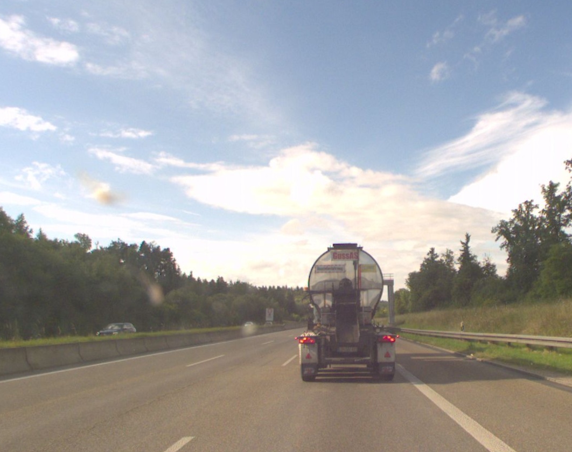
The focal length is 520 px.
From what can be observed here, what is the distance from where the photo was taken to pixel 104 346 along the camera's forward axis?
23484 millimetres

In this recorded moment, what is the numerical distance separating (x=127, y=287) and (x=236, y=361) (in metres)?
61.0

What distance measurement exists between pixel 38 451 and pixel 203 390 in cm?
563

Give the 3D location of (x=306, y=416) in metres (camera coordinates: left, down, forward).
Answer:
(-0.35, 3.03, 8.04)

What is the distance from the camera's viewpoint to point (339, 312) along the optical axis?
13.3 metres

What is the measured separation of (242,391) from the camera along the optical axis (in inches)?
441

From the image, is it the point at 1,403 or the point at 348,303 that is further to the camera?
the point at 348,303

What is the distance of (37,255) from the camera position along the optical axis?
57.8 metres

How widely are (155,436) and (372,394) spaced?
494 centimetres

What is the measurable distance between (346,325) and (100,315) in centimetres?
6501

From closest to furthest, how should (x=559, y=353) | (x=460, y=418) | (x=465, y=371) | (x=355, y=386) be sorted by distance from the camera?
(x=460, y=418)
(x=355, y=386)
(x=465, y=371)
(x=559, y=353)

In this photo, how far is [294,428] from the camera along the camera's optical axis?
282 inches

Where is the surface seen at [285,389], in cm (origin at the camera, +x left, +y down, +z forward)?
(-2, 364, 1141)

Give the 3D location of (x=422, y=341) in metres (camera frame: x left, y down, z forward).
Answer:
(-9.18, 7.58, 33.40)

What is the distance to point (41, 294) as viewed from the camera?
55985mm

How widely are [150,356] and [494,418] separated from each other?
767 inches

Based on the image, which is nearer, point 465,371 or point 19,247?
point 465,371

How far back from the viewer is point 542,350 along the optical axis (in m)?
17.5

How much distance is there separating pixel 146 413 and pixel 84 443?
2169mm

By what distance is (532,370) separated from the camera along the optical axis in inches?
561

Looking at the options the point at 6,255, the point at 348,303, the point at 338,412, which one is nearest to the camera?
the point at 338,412

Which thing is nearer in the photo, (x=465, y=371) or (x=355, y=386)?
(x=355, y=386)

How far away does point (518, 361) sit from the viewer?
16.3 m
